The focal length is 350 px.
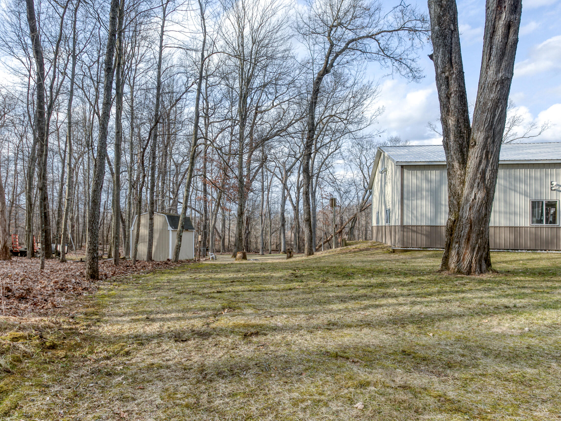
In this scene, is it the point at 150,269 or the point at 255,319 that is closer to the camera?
the point at 255,319

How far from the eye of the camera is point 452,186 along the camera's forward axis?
7680 millimetres

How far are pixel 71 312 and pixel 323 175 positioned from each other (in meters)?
30.3

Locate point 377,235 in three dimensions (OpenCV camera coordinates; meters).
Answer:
(5.26, 1.38, 19.82)

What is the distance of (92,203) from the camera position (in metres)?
7.77

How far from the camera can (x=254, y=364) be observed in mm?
2988

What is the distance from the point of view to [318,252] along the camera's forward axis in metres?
19.3

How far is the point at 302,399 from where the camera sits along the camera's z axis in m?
2.37

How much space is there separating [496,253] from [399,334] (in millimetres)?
11865

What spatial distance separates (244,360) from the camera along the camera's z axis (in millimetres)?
3065

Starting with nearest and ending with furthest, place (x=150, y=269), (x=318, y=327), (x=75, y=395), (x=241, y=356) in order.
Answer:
(x=75, y=395) < (x=241, y=356) < (x=318, y=327) < (x=150, y=269)

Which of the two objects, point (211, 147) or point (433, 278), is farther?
point (211, 147)

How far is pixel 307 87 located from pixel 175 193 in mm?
13872

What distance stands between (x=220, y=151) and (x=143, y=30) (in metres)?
5.39

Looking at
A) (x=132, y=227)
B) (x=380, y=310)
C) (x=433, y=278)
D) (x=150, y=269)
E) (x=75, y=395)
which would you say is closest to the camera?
(x=75, y=395)

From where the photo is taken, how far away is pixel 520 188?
15108 millimetres

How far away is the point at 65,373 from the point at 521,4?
29.6 ft

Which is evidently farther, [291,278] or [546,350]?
[291,278]

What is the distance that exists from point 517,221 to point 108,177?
103ft

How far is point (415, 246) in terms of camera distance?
1527 centimetres

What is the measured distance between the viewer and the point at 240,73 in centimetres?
1672

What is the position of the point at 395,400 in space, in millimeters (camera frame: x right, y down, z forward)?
(753, 1259, 2379)

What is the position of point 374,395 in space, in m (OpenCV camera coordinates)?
(0.64, 1.27, 2.44)
